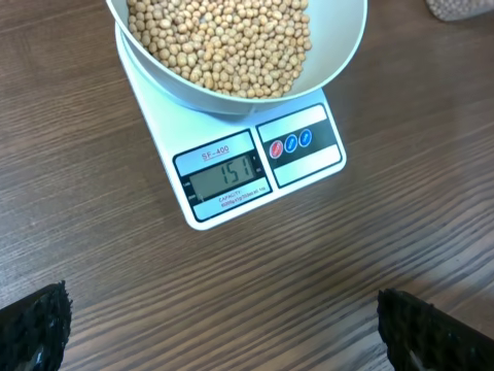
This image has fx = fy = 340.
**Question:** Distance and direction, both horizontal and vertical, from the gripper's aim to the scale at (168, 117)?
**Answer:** To aim the arm at the scale at (168, 117), jog it 0.049 m left and 0.007 m up.

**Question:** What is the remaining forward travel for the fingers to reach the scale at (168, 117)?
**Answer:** The remaining forward travel before the fingers are even with the scale at (168, 117) is 0.181 m.

